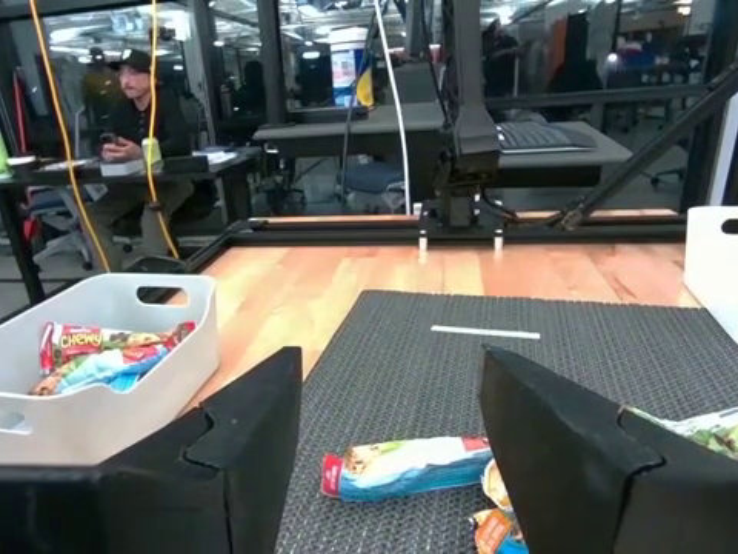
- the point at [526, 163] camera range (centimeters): 101.7
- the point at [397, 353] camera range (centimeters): 47.3
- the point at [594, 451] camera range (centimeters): 6.5
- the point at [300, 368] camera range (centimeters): 9.6
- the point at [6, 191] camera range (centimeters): 233.2
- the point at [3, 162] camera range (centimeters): 215.7
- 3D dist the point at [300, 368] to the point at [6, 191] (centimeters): 288.9
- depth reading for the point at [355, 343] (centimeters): 49.3
